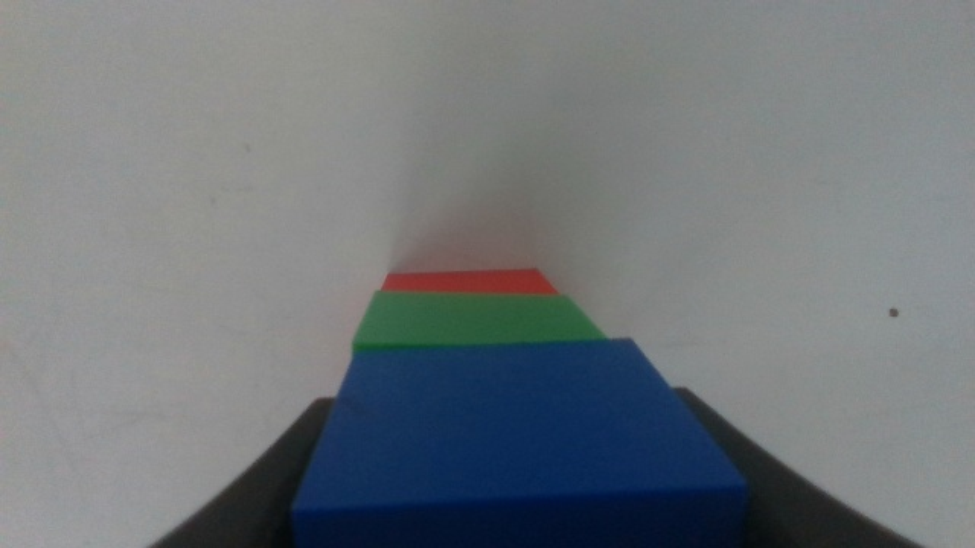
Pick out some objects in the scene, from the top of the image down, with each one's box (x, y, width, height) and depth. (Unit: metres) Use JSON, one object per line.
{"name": "red block", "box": [381, 269, 177, 25], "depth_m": 0.225}
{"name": "green block", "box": [352, 291, 253, 61], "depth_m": 0.193}

